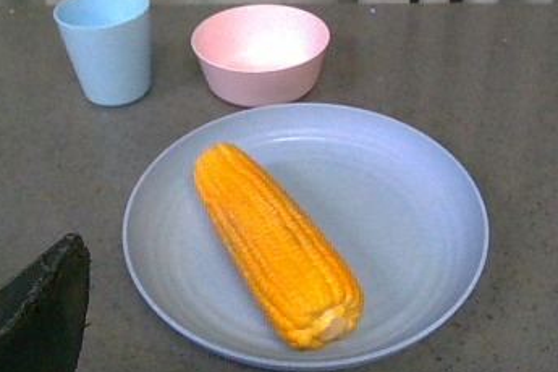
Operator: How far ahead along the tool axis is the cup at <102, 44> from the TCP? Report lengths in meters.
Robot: 0.390 meters along the approach axis.
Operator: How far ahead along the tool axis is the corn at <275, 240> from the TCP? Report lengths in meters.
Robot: 0.195 meters along the approach axis.
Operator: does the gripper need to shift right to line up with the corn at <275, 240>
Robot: no
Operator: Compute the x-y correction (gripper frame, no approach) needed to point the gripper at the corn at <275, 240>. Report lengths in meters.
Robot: You'd move 0.022 meters to the left and 0.173 meters down.
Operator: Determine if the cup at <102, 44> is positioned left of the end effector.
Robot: yes
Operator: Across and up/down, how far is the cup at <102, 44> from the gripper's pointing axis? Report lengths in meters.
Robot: The alignment correction needed for the cup at <102, 44> in the gripper frame is 0.166 meters to the left and 0.145 meters down.
